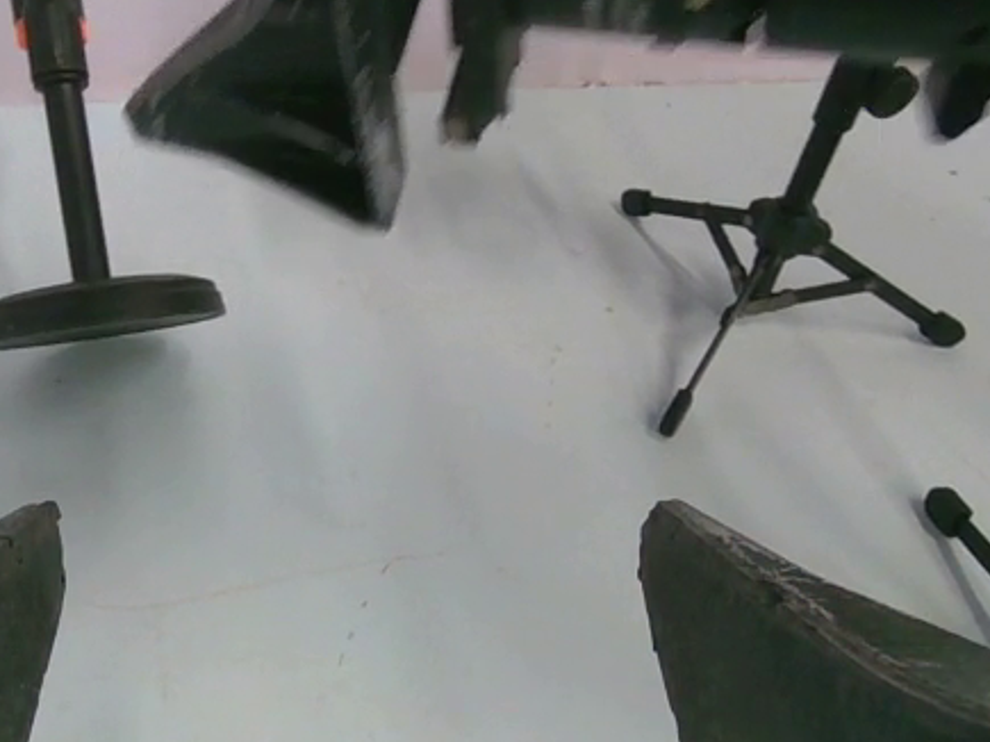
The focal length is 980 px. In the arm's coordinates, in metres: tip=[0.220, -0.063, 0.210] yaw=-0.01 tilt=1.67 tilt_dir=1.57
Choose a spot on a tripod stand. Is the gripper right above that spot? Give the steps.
Tripod stand: at (868, 85)
Spot straight below the gripper: below the picture
Error right in the picture ≈ 0.223 m
Error up in the picture ≈ 0.301 m
Picture right, in the arm's axes = (cos(yaw), sin(yaw)) = (cos(-0.01), sin(-0.01)) = (1.000, -0.010)
Picture up, in the arm's axes = (-sin(yaw), cos(yaw)) = (0.010, 1.000)
Move = error right * picture right + error up * picture up = 0.223 * (1.000, -0.010) + 0.301 * (0.010, 1.000) = (0.226, 0.299) m
Target = tip + move = (0.220, -0.063) + (0.226, 0.299) = (0.446, 0.236) m
Distance to move = sqrt(0.226^2 + 0.299^2) = 0.375 m
Lined up (within 0.02 m)? 0.375 >= 0.02, so no
